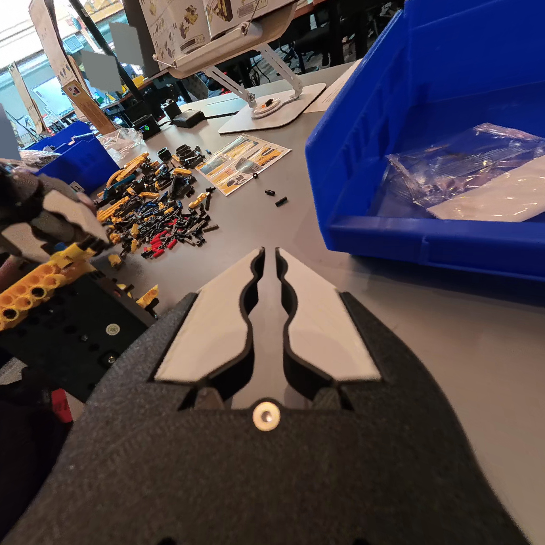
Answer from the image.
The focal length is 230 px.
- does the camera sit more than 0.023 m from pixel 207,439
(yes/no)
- yes
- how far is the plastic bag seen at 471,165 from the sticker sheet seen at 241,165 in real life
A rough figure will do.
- 0.32 m
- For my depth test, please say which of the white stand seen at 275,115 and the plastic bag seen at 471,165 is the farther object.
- the white stand
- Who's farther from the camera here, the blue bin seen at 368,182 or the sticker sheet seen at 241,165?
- the sticker sheet
